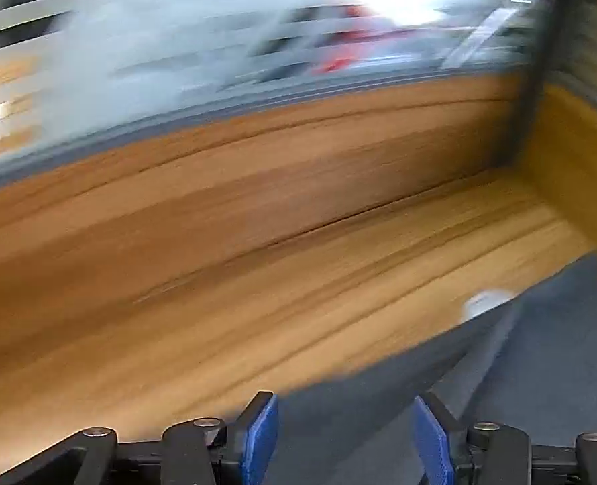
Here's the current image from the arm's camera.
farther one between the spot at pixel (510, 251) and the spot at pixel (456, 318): the spot at pixel (510, 251)
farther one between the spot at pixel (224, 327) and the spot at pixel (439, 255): the spot at pixel (439, 255)
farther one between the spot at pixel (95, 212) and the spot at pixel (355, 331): the spot at pixel (355, 331)
